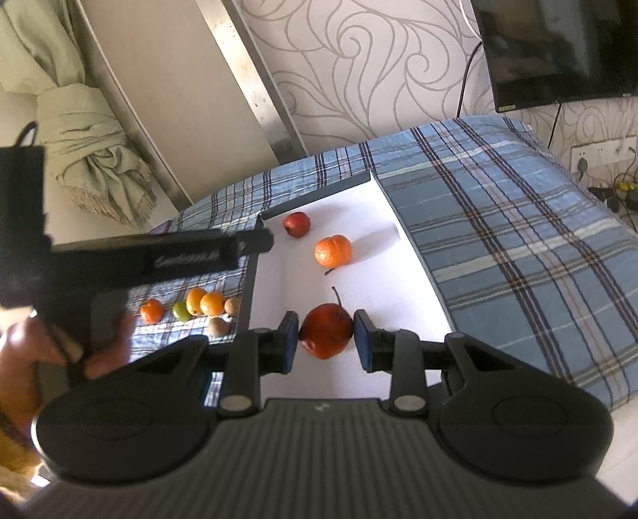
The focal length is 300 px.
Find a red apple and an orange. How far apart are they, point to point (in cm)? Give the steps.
Red apple: at (298, 222), depth ≈ 38.6 cm
Orange: at (333, 251), depth ≈ 30.8 cm
Difference across the image ≈ 5.6 cm
Depth difference = 38.6 − 30.8 = 7.8 cm
Total distance = √(difference across the image² + depth difference²) = √(5.6² + 7.8²) = 9.6 cm
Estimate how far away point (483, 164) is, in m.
0.370
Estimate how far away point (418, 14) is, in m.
0.460
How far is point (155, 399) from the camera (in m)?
0.051
